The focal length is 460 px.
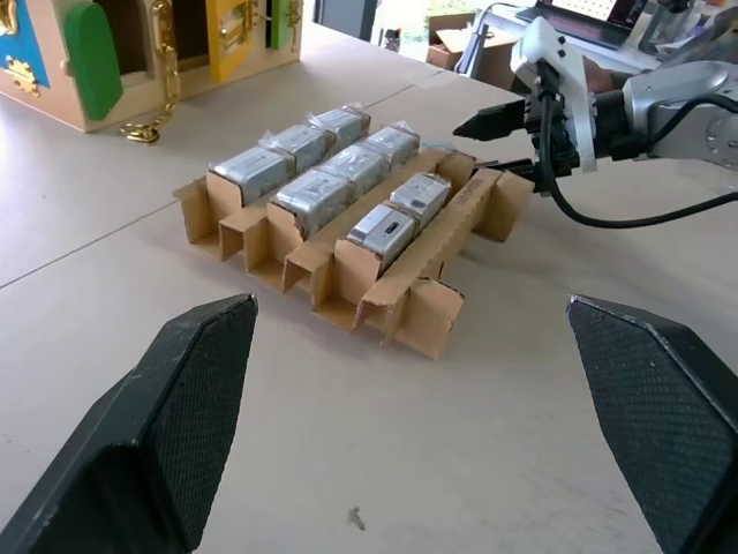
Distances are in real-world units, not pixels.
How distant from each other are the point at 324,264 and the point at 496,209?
0.496 feet

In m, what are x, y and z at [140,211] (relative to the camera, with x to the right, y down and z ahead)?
(-0.148, -0.045, 0.294)

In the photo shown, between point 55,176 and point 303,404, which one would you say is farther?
point 55,176

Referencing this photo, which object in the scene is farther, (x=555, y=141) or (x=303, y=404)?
(x=555, y=141)

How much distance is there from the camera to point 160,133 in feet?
1.22

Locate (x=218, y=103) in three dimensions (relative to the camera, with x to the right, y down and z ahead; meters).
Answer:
(-0.142, -0.168, 0.429)

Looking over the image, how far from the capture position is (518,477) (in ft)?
0.66

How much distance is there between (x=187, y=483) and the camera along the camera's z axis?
0.220 ft

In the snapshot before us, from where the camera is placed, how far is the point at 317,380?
217 mm

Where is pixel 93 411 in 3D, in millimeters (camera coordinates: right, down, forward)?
(-38, 18, 62)

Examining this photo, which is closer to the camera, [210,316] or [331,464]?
[210,316]

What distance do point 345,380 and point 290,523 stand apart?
0.07 metres

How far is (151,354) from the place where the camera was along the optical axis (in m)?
0.07

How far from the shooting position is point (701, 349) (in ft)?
0.23

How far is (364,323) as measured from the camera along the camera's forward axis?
0.25 metres

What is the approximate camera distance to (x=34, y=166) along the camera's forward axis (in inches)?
12.27

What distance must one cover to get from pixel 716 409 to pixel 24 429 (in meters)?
0.22

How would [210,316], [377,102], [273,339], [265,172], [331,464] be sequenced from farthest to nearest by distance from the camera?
[377,102], [265,172], [273,339], [331,464], [210,316]

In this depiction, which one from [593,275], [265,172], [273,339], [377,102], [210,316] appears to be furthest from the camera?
[377,102]

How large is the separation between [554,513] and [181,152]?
0.34 m

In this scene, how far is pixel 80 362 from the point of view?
0.664 ft

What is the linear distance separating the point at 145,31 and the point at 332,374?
0.33 metres

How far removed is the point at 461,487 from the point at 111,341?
0.568ft
